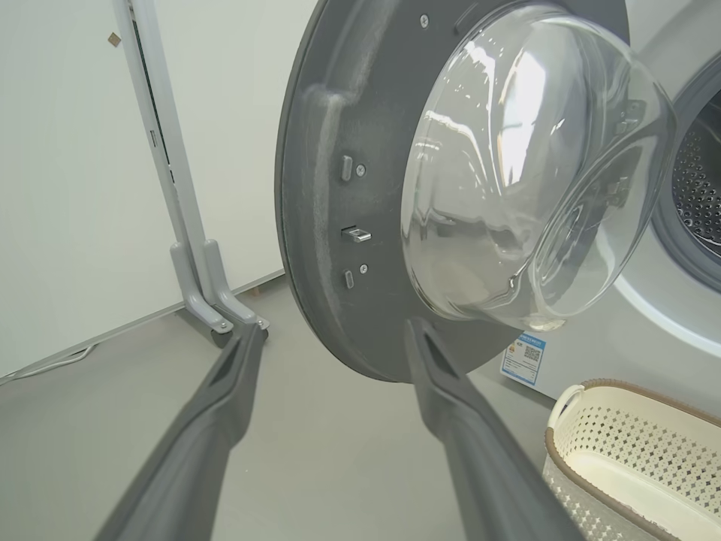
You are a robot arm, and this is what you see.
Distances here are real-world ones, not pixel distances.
The segment joining point <85, 485> and point <221, 234> has a length of 64 cm.
In this photo, of point <85, 485> and the door seen at <327, 188>, the one closer to the camera is the door seen at <327, 188>.
Of point <331, 191> and point <158, 143>, the one sitting further away is point <158, 143>.
From the lens, point <60, 154> is about 70 cm away.
Along the camera's viewing axis, point <641, 410> is 58 cm out.
Looking through the camera, point <514, 125> is about 30 cm away.
A straight line from point <514, 125> to the door seen at <327, 188> would be 15 cm long.
Looking through the camera, point <221, 234> is about 98 cm away.
